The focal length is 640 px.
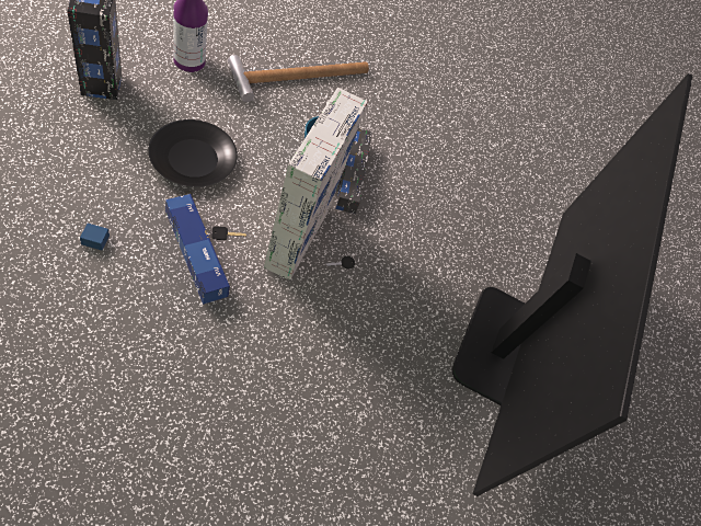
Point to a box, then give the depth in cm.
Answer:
[95,47], 114.7 cm

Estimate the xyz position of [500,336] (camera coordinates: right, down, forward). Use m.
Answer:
(0.268, 0.133, 1.149)

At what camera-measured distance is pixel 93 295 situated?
1.043 meters

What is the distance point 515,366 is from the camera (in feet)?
3.491

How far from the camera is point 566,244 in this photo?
1138 mm

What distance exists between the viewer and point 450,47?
1.587m

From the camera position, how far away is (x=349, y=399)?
1055 millimetres

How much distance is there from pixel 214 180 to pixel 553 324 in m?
0.654

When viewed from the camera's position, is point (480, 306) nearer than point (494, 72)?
Yes

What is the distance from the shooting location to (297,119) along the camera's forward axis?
1344 millimetres

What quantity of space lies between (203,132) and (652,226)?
832mm

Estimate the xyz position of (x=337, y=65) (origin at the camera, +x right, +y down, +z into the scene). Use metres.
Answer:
(-0.028, -0.439, 1.421)

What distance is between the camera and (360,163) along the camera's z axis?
1.270 m

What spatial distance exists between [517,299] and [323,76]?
64.3 cm

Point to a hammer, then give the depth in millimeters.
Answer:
(287, 73), 1375 millimeters

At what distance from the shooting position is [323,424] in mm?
1023

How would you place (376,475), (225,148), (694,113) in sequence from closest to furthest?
(376,475) < (225,148) < (694,113)

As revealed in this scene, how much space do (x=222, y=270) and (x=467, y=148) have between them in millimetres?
641

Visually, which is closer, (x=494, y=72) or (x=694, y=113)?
(x=494, y=72)
